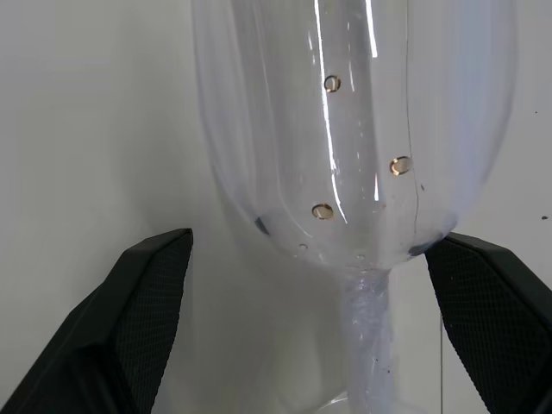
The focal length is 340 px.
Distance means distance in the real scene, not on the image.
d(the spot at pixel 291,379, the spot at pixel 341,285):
5.0 cm.
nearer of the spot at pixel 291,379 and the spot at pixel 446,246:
The spot at pixel 446,246.
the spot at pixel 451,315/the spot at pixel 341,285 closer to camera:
The spot at pixel 451,315.
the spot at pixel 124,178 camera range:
9.9 cm.
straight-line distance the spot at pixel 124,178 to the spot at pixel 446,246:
9.0 cm.
